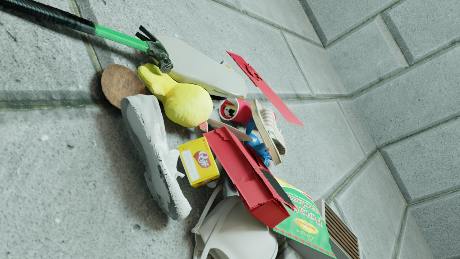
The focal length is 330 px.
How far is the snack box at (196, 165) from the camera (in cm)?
68.8
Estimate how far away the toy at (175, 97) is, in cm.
75.6
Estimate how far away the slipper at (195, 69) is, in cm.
84.4
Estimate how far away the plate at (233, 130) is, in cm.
84.1
